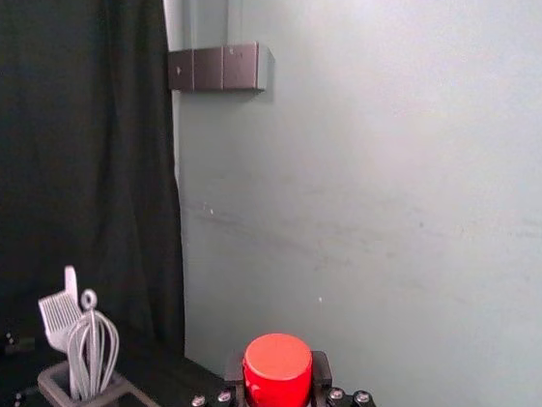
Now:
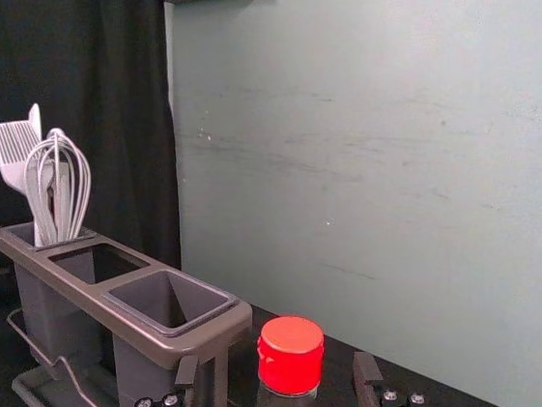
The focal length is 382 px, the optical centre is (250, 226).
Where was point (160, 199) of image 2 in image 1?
[166, 264]
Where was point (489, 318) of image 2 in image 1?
[465, 397]
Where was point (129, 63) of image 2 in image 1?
[140, 144]
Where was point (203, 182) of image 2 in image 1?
[206, 249]
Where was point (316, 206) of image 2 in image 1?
[309, 282]
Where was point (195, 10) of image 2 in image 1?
[200, 99]
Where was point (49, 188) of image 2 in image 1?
[84, 345]
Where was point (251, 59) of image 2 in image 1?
[251, 148]
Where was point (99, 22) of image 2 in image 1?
[114, 111]
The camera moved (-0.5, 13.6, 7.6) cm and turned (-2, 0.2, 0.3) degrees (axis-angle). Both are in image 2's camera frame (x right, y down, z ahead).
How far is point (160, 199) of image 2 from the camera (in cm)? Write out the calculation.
Match in image 1: (166, 264)
Lens distortion: small
Corrected for the turn = (166, 264) rotated by (2, -0.2, -0.3) degrees = (165, 251)
Disparity in y = 251 - 199 = 52 px
Pixels from centre = 251 - 226 = 25 px
Depth = (focal length * move down - pixels from centre * move ahead) / disparity = (382 * 13.6 - 25 * 7.6) / 52 = (5195.2 - 190) / 52 = 5005.2 / 52 = 96.3 cm
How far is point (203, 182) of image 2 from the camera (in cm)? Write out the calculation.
Match in image 1: (206, 249)
Lens distortion: small
Corrected for the turn = (206, 249) rotated by (2, -0.2, -0.3) degrees = (205, 236)
Disparity in y = 236 - 182 = 54 px
Pixels from centre = 236 - 226 = 10 px
Depth = (focal length * move down - pixels from centre * move ahead) / disparity = (382 * 13.6 - 10 * 7.6) / 54 = (5195.2 - 76) / 54 = 5119.2 / 54 = 94.8 cm
